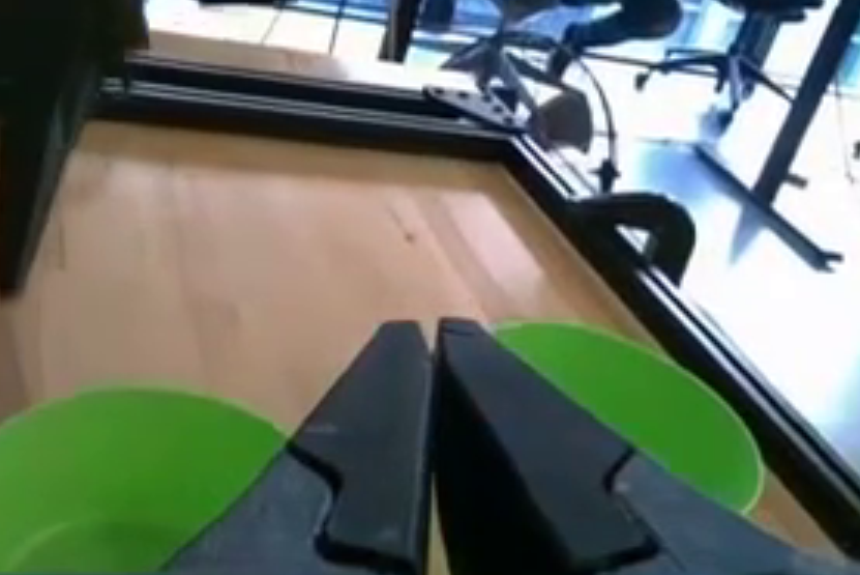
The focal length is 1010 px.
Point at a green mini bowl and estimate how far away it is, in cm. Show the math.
Pixel: (628, 386)
Endpoints: (547, 323), (763, 486)
Apparent size = sqrt((763 - 547)^2 + (486 - 323)^2) = 271 px
Real size ≈ 10.5 cm
Distance = focal length * real size / apparent size = 1010 * 10.5 / 271 = 39.1 cm
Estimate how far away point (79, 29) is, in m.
0.240
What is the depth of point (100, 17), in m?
0.240
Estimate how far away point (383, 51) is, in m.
2.843
